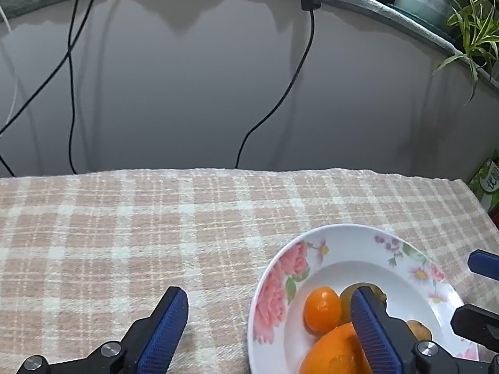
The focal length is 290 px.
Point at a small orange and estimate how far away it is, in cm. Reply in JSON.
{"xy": [323, 311], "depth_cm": 16.7}
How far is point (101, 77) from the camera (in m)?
0.284
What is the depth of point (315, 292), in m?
0.176
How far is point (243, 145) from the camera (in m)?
0.411
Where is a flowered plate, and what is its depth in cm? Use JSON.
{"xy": [336, 256], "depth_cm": 20.2}
